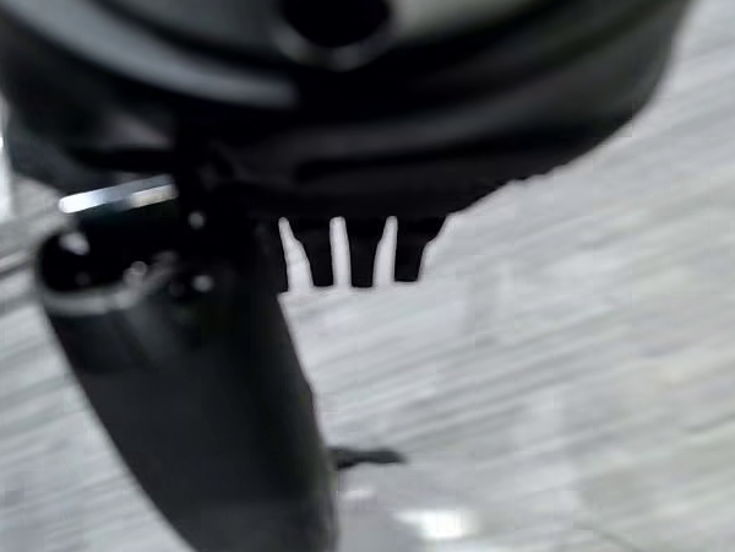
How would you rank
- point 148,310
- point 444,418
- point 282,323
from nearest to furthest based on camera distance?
point 148,310, point 282,323, point 444,418

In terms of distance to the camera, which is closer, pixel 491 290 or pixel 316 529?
pixel 316 529

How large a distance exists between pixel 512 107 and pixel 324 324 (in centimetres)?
66.6

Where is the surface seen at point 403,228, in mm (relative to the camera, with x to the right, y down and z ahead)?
(13, -17, 137)

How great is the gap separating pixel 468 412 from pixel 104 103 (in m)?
0.673

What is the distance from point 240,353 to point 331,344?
63.6cm

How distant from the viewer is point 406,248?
14.8 cm

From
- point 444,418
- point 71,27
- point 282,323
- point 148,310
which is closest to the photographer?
point 71,27

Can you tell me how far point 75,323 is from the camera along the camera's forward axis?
0.192 ft

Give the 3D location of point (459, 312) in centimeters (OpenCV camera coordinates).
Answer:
(16.4, 6.5, 66.0)

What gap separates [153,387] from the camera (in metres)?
0.065

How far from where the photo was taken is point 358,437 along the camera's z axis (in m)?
0.659

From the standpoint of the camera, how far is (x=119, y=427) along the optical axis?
0.223 ft

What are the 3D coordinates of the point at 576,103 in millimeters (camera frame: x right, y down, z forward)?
(31, -25, 56)

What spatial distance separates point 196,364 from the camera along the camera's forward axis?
0.066 meters

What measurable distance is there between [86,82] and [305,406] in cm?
7.5

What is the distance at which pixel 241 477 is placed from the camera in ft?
0.259

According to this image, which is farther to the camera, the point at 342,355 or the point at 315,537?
the point at 342,355

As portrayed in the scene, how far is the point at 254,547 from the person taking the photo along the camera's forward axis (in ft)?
0.291

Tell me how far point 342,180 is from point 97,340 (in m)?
0.049

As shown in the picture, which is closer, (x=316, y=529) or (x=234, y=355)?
(x=234, y=355)

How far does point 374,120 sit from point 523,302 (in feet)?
2.149

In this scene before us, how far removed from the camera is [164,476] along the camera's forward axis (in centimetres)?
7.4
